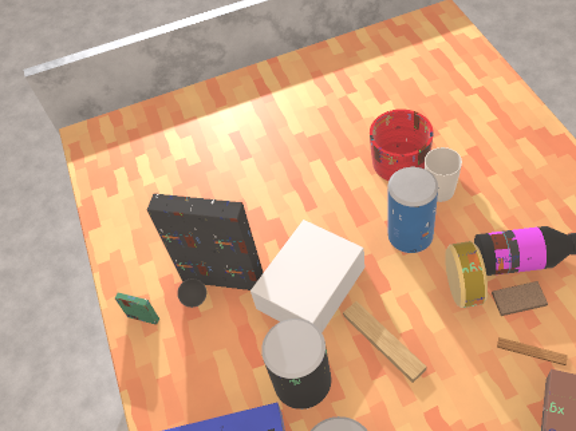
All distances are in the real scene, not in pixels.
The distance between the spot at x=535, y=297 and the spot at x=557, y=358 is 85 millimetres.
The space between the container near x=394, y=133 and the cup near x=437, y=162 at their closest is 9 millimetres.
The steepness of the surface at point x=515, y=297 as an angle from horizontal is 0 deg.
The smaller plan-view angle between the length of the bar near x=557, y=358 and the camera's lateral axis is 20 deg.
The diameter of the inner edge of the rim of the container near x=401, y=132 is 87 millimetres.
